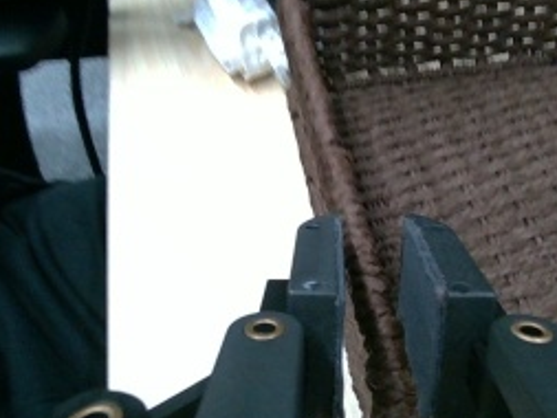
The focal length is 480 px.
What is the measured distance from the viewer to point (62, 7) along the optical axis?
0.379 m

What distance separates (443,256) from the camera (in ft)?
0.274

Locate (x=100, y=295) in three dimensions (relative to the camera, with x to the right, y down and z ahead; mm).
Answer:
(-122, 60, 341)

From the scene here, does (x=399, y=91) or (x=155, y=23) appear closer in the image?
(x=399, y=91)

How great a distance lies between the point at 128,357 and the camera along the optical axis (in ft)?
0.751

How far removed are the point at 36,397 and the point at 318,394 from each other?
26.3 cm

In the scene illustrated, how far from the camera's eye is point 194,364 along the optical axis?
0.729ft

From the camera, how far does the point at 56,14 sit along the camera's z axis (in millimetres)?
373

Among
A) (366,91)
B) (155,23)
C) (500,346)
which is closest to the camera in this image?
(500,346)

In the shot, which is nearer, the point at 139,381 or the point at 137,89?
the point at 139,381

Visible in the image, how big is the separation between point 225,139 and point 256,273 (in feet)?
0.341

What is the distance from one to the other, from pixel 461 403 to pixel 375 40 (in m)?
0.204

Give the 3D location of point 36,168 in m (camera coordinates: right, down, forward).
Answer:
(-0.233, -0.039, 0.484)

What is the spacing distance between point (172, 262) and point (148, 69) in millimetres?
178

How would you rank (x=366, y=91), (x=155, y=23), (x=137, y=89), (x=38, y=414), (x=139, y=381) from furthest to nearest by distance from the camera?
(x=155, y=23) > (x=137, y=89) > (x=38, y=414) > (x=366, y=91) > (x=139, y=381)

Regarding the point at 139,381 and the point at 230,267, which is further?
the point at 230,267

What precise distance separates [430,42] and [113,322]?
214mm

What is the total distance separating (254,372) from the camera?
0.062m

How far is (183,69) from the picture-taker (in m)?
0.365

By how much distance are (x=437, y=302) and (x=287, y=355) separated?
0.085 feet

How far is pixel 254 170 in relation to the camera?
0.293 meters

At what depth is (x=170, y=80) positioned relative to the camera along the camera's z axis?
359 mm

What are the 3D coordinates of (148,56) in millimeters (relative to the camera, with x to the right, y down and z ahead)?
(-99, -118, 381)
